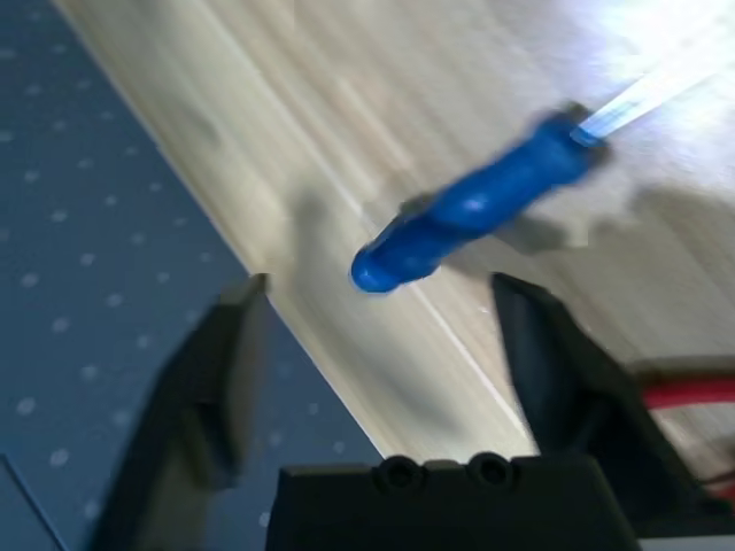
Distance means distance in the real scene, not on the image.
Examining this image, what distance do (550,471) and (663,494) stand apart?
0.024m

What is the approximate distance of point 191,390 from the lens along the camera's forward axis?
0.250ft

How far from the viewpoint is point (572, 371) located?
0.281 ft

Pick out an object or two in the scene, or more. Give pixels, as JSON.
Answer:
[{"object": "small blue-handled screwdriver", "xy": [471, 208]}]

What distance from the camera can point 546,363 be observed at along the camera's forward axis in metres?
0.097

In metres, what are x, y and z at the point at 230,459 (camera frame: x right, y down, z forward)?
(-0.025, 0.034, 0.083)

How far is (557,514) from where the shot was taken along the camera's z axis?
55 mm

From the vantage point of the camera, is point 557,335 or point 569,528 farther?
point 557,335

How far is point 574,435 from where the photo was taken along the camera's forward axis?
0.287 feet

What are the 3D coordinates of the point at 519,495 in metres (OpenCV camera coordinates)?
(0.020, 0.028, 0.058)

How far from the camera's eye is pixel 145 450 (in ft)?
0.219

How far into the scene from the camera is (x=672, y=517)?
0.066 metres

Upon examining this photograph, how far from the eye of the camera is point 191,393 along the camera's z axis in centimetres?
7.6

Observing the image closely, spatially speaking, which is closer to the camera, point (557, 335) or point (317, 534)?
point (317, 534)

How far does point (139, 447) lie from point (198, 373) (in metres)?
0.016

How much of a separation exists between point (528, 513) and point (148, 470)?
0.171ft

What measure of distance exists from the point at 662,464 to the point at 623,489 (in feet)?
0.037
